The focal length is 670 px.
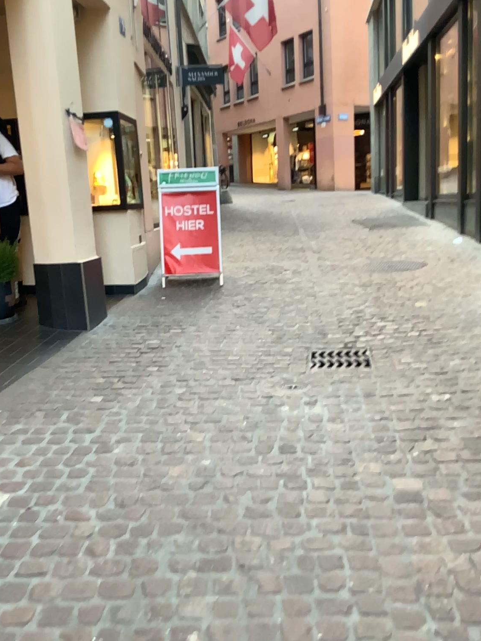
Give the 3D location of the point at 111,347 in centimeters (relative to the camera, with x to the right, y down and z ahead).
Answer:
(-90, 19, 462)

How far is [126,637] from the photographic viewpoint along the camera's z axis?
70.5 inches

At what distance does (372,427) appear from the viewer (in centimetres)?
312

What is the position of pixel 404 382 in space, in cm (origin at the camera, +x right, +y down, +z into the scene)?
(89, 34, 367)

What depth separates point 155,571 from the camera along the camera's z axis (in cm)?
209

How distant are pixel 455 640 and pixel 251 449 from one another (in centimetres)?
133

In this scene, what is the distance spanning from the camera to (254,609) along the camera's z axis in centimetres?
189

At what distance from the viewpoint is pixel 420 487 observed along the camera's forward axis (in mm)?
2545

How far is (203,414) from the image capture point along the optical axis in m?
3.37

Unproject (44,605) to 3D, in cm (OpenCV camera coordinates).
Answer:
(-57, 83, 193)

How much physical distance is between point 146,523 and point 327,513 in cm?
65

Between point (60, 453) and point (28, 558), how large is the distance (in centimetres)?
82

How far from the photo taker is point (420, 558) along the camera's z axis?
2112 millimetres

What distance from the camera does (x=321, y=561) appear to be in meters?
2.11

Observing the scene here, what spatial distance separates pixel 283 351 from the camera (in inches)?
174

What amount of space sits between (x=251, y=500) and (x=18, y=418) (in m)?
1.48
